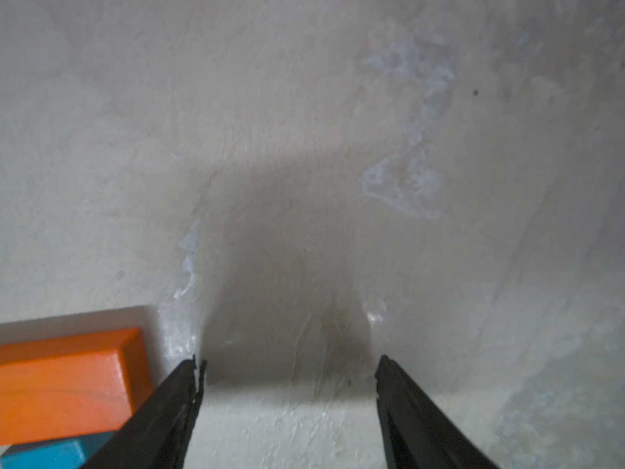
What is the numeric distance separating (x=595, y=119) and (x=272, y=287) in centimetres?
13.2

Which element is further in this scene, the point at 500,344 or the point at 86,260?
the point at 500,344

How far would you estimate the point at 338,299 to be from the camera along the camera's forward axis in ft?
0.341

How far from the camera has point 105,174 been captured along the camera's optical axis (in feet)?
0.280

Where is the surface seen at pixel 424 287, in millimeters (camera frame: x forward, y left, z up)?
(108, -43, -19)

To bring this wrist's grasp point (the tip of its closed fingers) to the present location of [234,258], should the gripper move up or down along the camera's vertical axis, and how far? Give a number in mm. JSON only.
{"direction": "up", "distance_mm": 42}

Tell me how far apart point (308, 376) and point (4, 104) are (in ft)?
0.464

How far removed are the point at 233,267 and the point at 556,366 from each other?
0.457 feet

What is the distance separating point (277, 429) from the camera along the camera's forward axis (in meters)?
0.109

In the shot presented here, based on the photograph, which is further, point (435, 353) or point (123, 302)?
point (435, 353)

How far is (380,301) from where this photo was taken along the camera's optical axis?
10.6 cm

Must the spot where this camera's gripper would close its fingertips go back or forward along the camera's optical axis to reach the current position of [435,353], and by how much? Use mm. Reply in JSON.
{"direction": "forward", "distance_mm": 18}

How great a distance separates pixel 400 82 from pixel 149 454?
12.8 cm

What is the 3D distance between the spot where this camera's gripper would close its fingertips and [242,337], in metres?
0.024

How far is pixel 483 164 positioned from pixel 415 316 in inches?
2.31

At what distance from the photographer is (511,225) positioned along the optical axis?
108 millimetres

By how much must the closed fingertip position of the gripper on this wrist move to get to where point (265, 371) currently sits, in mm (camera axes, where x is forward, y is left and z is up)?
(10, 11, -1)

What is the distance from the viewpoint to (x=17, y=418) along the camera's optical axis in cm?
8.1

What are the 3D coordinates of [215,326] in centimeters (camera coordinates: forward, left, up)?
(9.9, 3.8, -3.3)

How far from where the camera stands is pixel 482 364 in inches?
4.59

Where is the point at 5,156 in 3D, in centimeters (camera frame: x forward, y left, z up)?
(8.0, 10.6, 2.5)

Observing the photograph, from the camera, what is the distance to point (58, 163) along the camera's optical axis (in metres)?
0.083

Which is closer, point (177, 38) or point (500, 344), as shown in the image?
point (177, 38)

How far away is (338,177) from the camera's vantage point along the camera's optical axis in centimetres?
9.7

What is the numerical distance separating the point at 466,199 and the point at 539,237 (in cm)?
3.3
